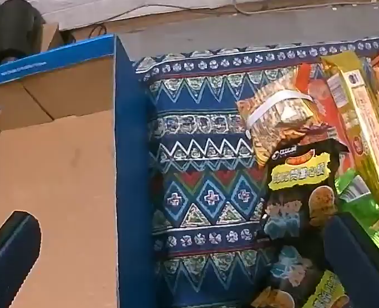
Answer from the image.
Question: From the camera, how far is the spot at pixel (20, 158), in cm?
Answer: 39

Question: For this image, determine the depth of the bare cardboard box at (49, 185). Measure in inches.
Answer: 15

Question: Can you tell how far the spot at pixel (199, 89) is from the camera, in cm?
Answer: 41

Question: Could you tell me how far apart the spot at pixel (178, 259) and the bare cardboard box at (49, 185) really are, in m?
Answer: 0.17

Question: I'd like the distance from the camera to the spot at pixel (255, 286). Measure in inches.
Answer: 12

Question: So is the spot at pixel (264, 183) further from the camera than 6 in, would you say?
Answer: Yes

